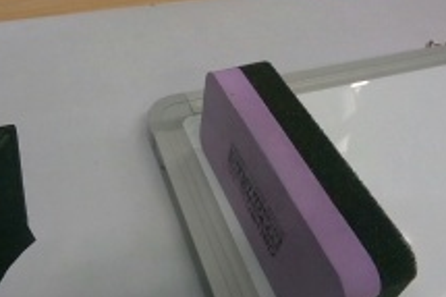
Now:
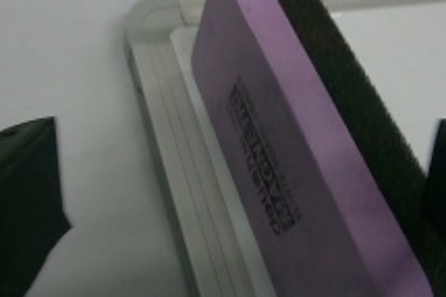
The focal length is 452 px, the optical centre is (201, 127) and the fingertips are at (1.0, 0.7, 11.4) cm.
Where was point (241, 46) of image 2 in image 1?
[230, 121]
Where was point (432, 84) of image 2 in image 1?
[397, 135]
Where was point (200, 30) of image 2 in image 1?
[203, 115]
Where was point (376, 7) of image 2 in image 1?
[346, 83]
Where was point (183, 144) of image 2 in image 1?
[199, 202]
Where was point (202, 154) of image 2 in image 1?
[214, 208]
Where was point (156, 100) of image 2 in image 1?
[176, 172]
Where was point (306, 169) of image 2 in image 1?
[282, 198]
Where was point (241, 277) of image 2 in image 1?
[250, 292]
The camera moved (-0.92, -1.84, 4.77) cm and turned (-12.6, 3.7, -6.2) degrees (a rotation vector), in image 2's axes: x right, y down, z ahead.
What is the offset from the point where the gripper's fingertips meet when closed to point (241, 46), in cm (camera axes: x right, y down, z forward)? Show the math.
In image 1: (230, 121)
Lens distortion: small
Corrected for the turn = (230, 121) rotated by (12.6, -3.7, 6.2) degrees = (207, 22)
Shift in x = 207 - 241 = -34 px
Pixels from centre = 207 - 201 = 6 px
Depth = (focal length * move right - pixels from centre * move ahead) / shift = (452 * (-0.92) - 6 * 4.77) / (-34) = (-415.84 - 28.62) / (-34) = -444.46 / (-34) = 13.1 cm
Right of the camera = (x - centre x) * depth / focal length = (241 - 201) * 13.1 / 452 = 1.2 cm
Down from the camera = (y - centre y) * depth / focal length = (46 - 127) * 13.1 / 452 = -2.3 cm
From the fingertips = (right, down, depth) - fingertips = (1.2, -2.3, 13.1) - (1.0, 0.7, 11.4) = (0.2, -3.0, 1.7) cm
Between the fingers? no
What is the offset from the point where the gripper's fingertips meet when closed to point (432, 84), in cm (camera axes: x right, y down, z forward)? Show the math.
In image 1: (397, 135)
Lens distortion: small
Corrected for the turn = (397, 135) rotated by (12.6, -3.7, 6.2) degrees = (369, 55)
Shift in x = 369 - 432 = -63 px
Pixels from centre = 369 - 201 = 168 px
Depth = (focal length * move right - pixels from centre * move ahead) / shift = (452 * (-0.92) - 168 * 4.77) / (-63) = (-415.84 - 801.36) / (-63) = -1217.2 / (-63) = 19.3 cm
Right of the camera = (x - centre x) * depth / focal length = (432 - 201) * 19.3 / 452 = 9.9 cm
Down from the camera = (y - centre y) * depth / focal length = (84 - 127) * 19.3 / 452 = -1.8 cm
From the fingertips = (right, down, depth) - fingertips = (9.9, -1.8, 19.3) - (1.0, 0.7, 11.4) = (8.9, -2.5, 7.9) cm
Between the fingers? no
